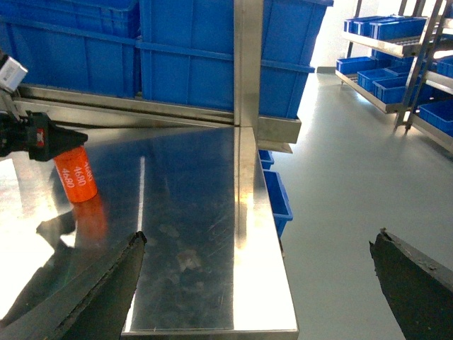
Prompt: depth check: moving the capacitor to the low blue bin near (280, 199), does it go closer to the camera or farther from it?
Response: farther

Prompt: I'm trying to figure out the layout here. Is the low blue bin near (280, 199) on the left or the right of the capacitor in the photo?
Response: right

